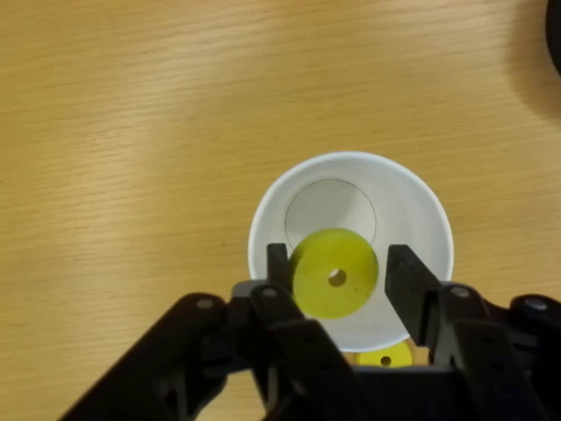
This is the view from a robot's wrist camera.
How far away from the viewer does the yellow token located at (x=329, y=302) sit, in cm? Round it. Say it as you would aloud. eighteen centimetres
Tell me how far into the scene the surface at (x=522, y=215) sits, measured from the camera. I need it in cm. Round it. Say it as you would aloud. twenty-nine centimetres
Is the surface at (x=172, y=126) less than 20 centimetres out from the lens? nope
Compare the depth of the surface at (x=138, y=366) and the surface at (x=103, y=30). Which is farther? the surface at (x=103, y=30)
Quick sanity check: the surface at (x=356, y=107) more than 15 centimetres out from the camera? yep
